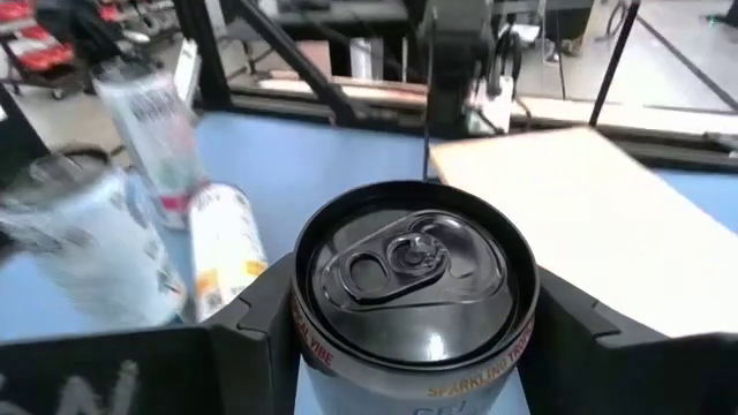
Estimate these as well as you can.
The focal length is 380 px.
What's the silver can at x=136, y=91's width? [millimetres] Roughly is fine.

roughly 57 mm

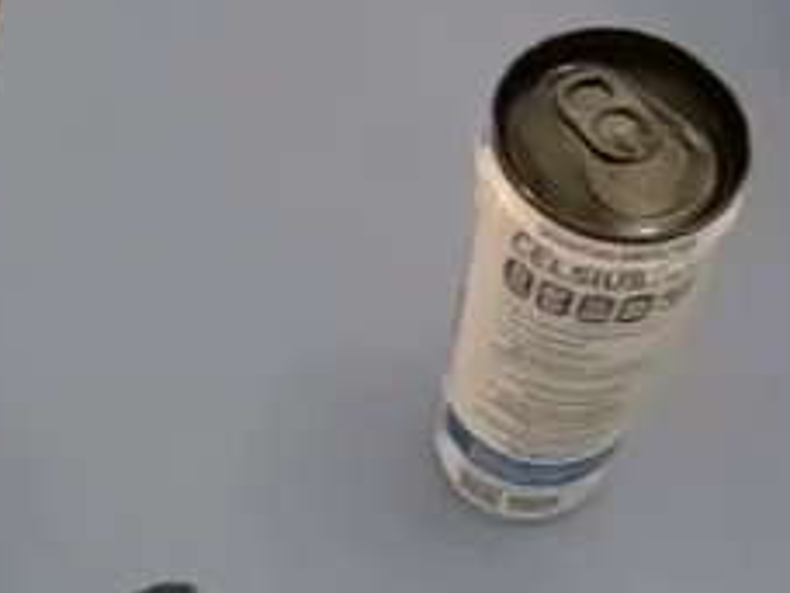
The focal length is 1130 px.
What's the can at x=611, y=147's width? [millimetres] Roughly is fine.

roughly 49 mm

